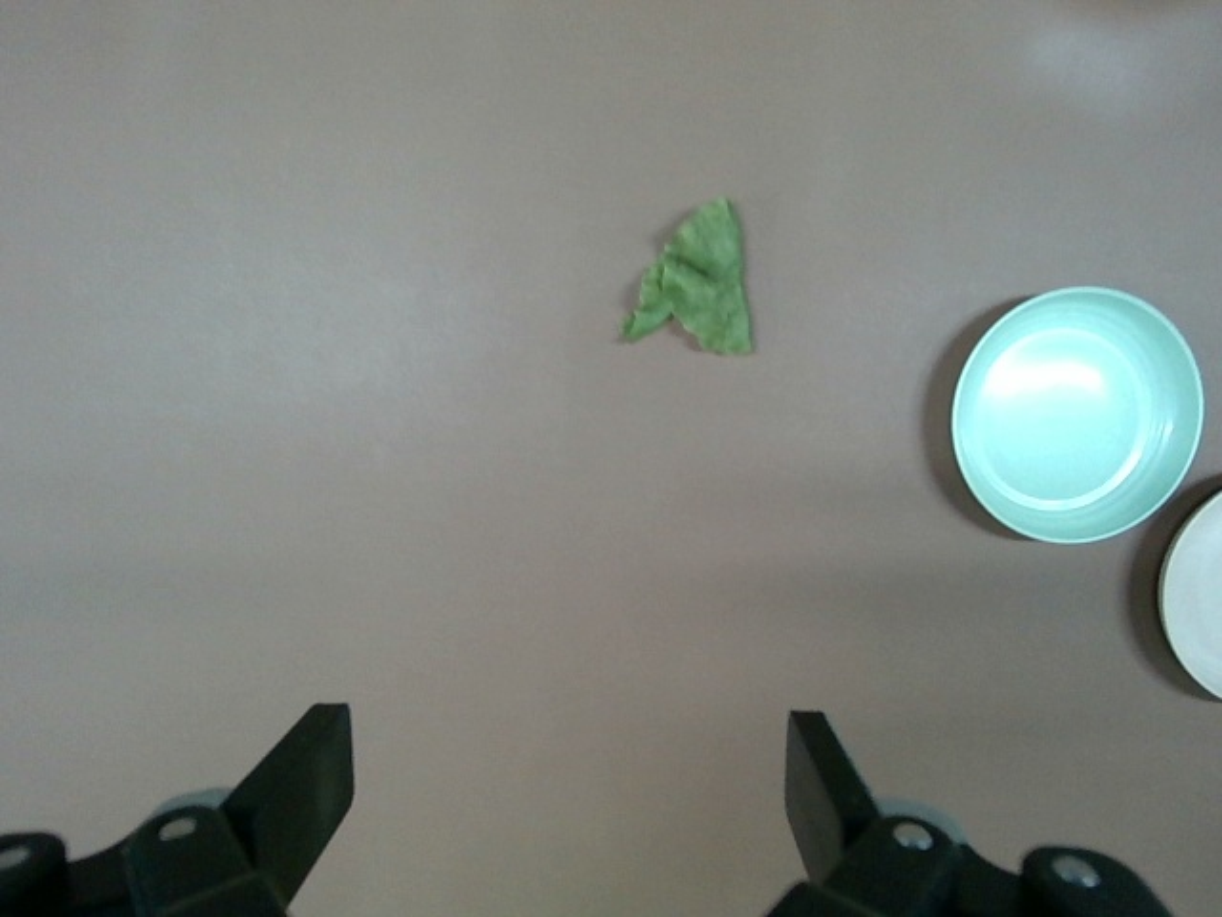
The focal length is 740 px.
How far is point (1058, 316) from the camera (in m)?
0.575
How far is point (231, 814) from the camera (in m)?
0.115
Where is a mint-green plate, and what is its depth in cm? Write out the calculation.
Position in the image: (1079, 400)
Endpoints: (1076, 289), (1076, 541)
Size in pixels = 541 − 289 = 252 px
Physical size ≈ 19.8 cm
Distance = focal length × physical size / size in pixels = 740 × 19.8 / 252 = 58.1 cm
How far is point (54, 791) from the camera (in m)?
0.607
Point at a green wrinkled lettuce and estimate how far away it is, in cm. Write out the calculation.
Position in the image: (694, 285)
Endpoints: (641, 286), (741, 275)
Size in pixels = √((741 − 641)² + (286 − 275)²) = 101 px
Physical size ≈ 7.7 cm
Distance = focal length × physical size / size in pixels = 740 × 7.7 / 101 = 56.4 cm
